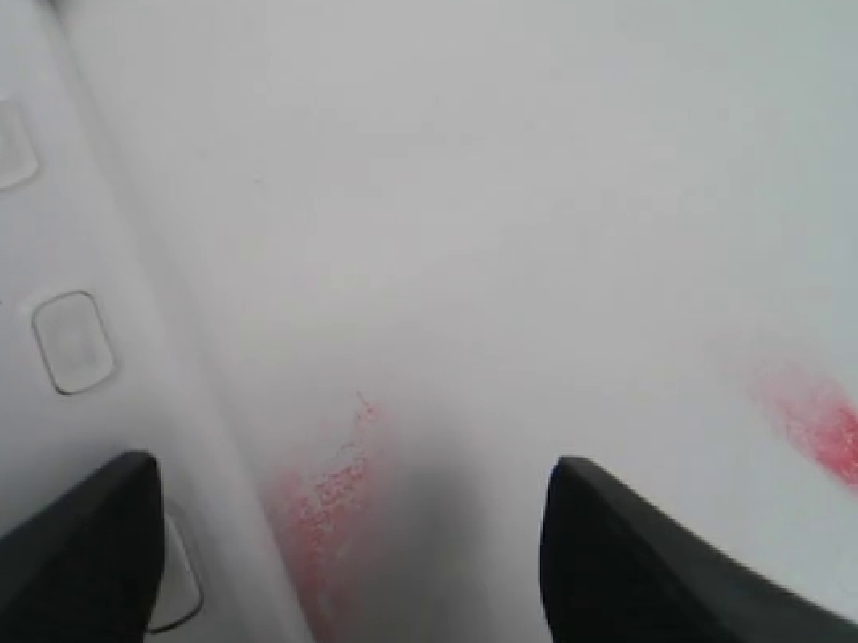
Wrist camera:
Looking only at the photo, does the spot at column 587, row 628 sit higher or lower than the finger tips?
The spot at column 587, row 628 is lower in the photo.
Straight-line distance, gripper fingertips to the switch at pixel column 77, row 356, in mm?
About 60 mm straight-line.
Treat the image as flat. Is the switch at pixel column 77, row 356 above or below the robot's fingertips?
The switch at pixel column 77, row 356 appears above the robot's fingertips in the image.
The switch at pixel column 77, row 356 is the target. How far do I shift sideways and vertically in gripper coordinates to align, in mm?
Move the gripper 48 mm left and 21 mm up.
